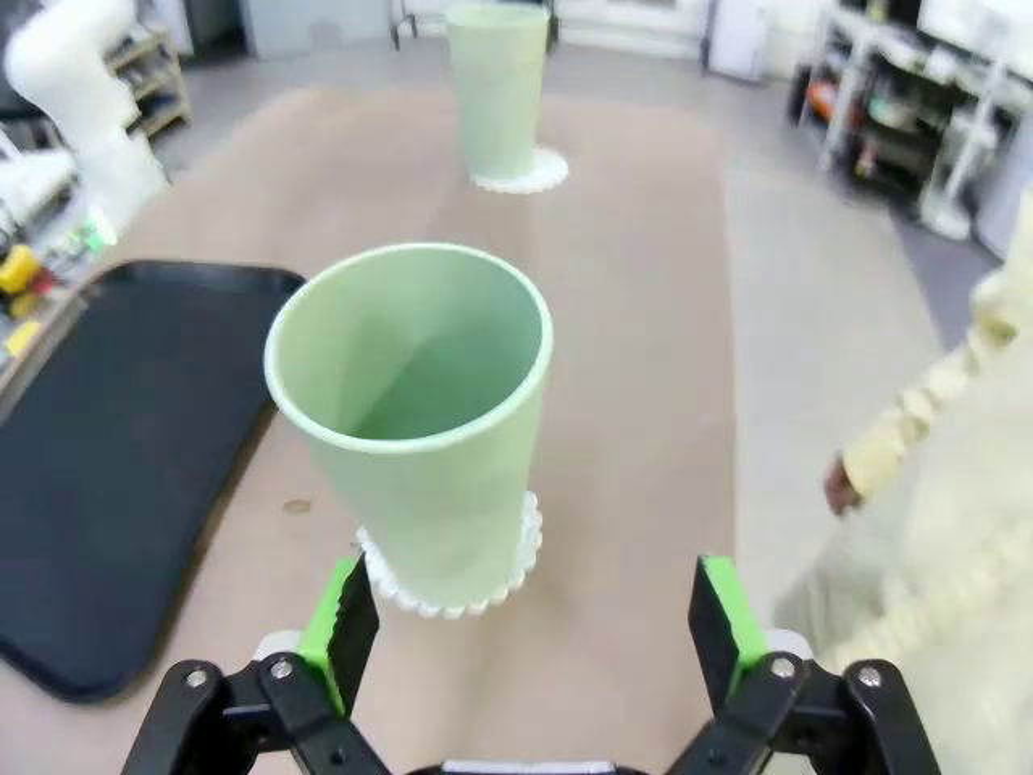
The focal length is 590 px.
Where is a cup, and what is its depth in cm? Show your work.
Location: (410, 354)
Edges: (347, 260), (522, 514)
Apparent size = √((522 - 347)² + (514 - 260)²) = 308 px
Real size ≈ 11.2 cm
Depth = focal length · real size / apparent size = 590 · 11.2 / 308 = 21.5 cm
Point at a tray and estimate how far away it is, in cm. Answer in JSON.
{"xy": [134, 410], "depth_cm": 35.1}
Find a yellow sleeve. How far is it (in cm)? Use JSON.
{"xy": [874, 459], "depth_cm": 50.0}
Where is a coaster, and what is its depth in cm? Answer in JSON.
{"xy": [551, 168], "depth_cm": 53.4}
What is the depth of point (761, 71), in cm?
293.9
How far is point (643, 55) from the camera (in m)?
3.155
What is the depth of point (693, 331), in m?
0.395
